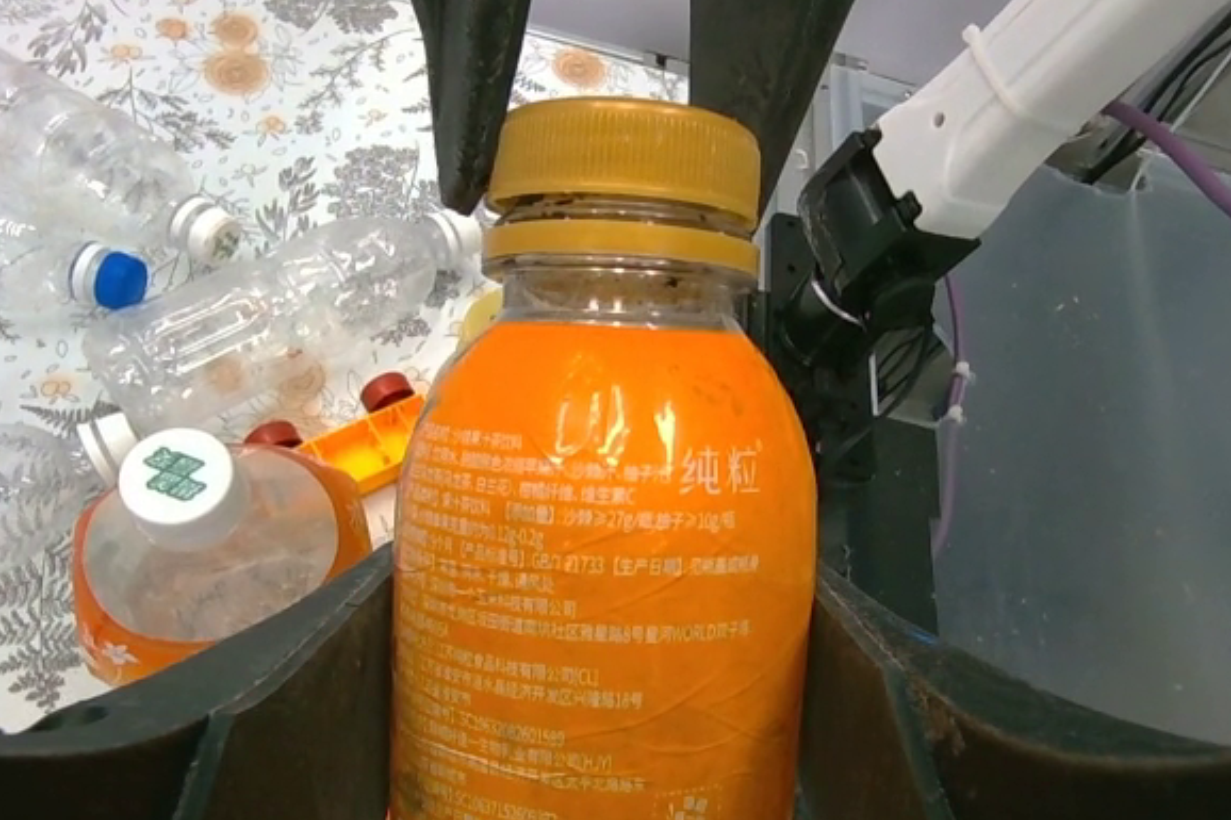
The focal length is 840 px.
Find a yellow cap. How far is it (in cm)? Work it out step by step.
Pixel: (565, 148)
Endpoints: (498, 149), (759, 171)
Apparent size = √((759 − 498)² + (171 − 149)²) = 262 px
True size ≈ 3.5 cm
Distance from the camera = focal length × true size / apparent size = 840 × 3.5 / 262 = 11.2 cm
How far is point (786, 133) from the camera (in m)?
0.130
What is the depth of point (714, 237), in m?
0.106
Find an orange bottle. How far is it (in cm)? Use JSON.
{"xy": [608, 531], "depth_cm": 9.6}
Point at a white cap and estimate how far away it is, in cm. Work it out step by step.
Pixel: (182, 488)
Endpoints: (156, 435), (211, 546)
Apparent size = √((211 − 156)² + (546 − 435)²) = 124 px
True size ≈ 3.4 cm
Distance from the camera = focal length × true size / apparent size = 840 × 3.4 / 124 = 23.0 cm
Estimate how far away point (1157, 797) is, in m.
0.032
